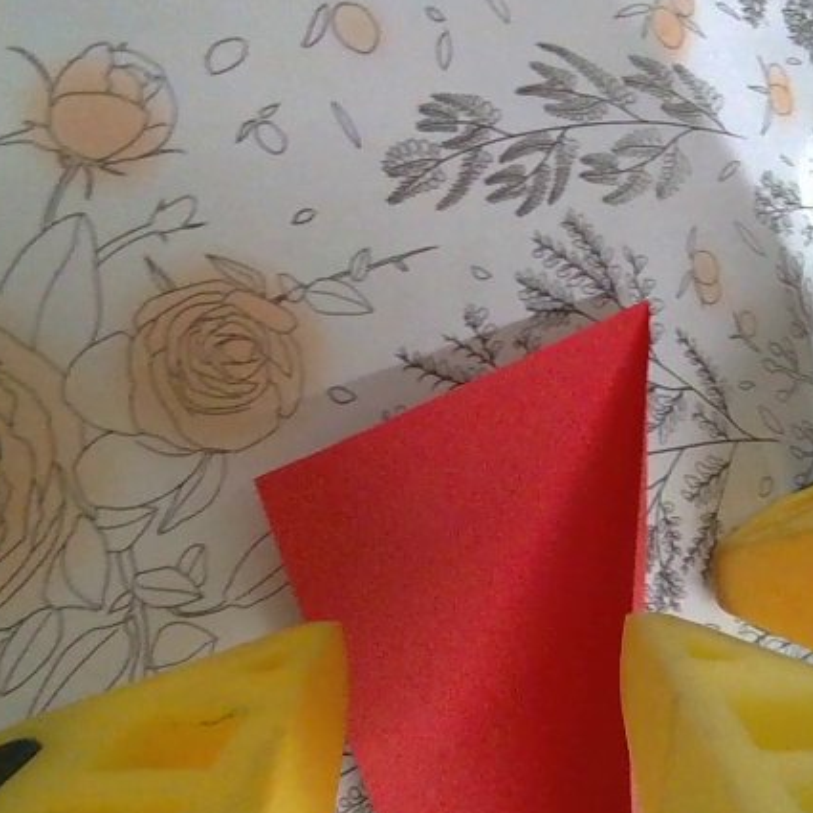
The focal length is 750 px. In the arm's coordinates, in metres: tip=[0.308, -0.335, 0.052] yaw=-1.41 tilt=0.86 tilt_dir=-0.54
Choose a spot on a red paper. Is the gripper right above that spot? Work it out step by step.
Red paper: pixel (467, 534)
Spot straight below the gripper: (367, 626)
Gap right in the image: about 0.018 m
Gap up in the image: about 0.014 m
Image right, in the arm's axes = (cos(yaw), sin(yaw)) = (cos(-1.41), sin(-1.41)) = (0.160, -0.987)
Image up, in the arm's axes = (-sin(yaw), cos(yaw)) = (0.987, 0.160)
Move = gap right * image right + gap up * image up = 0.018 * (0.160, -0.987) + 0.014 * (0.987, 0.160) = (0.017, -0.016) m
Target = tip + move = (0.308, -0.335) + (0.017, -0.016) = (0.325, -0.351) m
Distance to move = sqrt(0.017^2 + (-0.016)^2) = 0.023 m
Lined up (within 0.02 m)? 0.023 >= 0.02, so no
